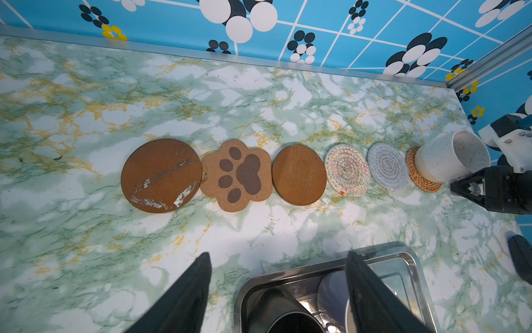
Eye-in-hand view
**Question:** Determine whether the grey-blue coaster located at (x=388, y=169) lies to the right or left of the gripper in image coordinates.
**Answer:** right

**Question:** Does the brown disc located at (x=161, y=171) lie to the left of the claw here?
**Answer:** yes

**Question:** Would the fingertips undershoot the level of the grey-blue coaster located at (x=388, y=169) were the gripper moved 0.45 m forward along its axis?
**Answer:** no

